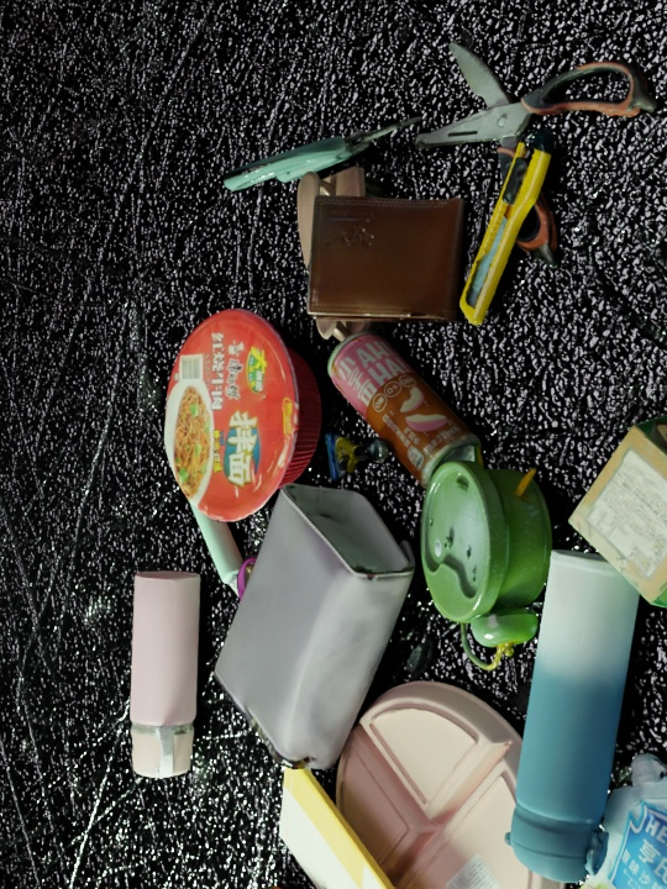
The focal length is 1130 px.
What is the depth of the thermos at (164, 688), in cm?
112.4
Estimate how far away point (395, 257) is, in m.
0.893
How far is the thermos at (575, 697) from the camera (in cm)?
77.7
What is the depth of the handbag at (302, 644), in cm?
94.4
